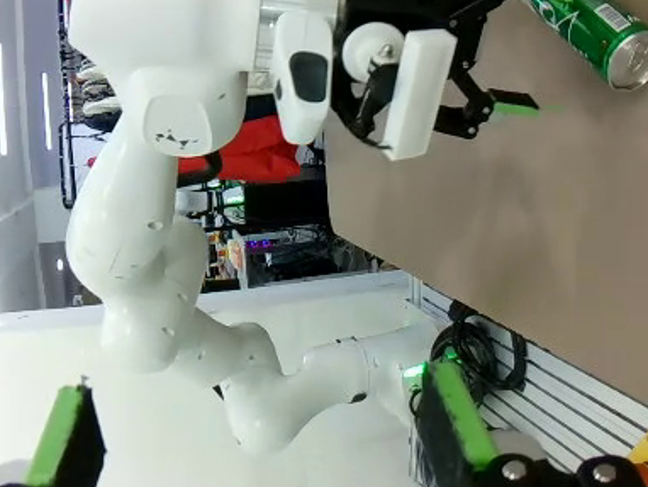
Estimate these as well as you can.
Q: I'm trying to figure out if the spot at pixel 256,470 or the spot at pixel 12,131 is closer to the camera. Which?
A: the spot at pixel 256,470
Q: what is distance between the spot at pixel 256,470 and the spot at pixel 226,450
A: 0.14 m
Q: 0.97 m — is the spot at pixel 226,450 closer than that to the camera?
A: nope
